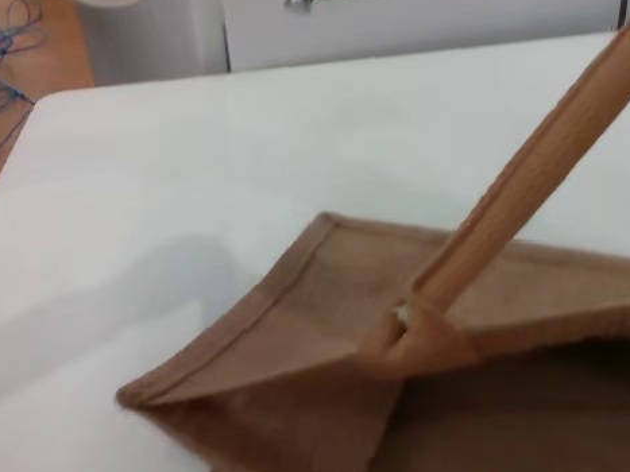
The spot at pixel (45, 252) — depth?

53.1 centimetres

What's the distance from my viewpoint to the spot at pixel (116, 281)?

49.7 centimetres

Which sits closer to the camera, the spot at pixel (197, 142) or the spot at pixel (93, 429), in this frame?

the spot at pixel (93, 429)

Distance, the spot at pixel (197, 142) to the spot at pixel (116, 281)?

18.0 centimetres

